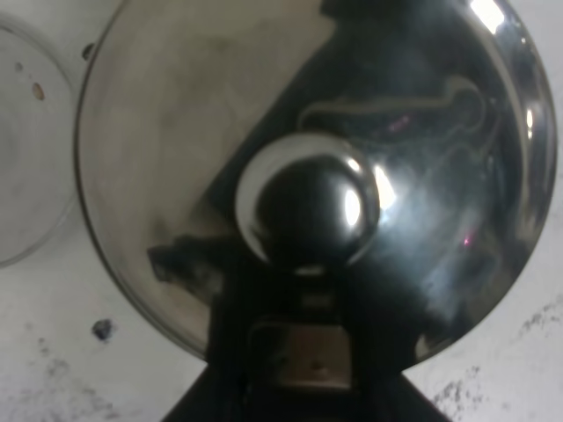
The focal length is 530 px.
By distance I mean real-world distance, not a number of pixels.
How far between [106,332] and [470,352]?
0.146m

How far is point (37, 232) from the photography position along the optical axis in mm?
206

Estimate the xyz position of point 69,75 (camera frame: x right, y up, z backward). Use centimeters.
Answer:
(-8.3, 5.3, -20.8)

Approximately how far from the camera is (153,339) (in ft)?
0.679

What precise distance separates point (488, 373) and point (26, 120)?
209 millimetres

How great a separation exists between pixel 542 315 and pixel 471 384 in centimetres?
4.1

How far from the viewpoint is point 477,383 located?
0.724 feet

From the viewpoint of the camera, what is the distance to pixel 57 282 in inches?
8.20

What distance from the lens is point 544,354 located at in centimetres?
22.1

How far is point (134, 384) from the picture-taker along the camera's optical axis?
0.680 feet

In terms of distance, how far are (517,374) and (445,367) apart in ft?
0.097

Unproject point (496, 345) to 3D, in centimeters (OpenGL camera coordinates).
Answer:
(8.7, -5.4, -22.1)

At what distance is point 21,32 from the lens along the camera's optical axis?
0.683ft

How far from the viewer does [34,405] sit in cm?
20.9

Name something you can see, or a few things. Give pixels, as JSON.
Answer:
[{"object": "flat ringed saucer", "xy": [22, 176]}]
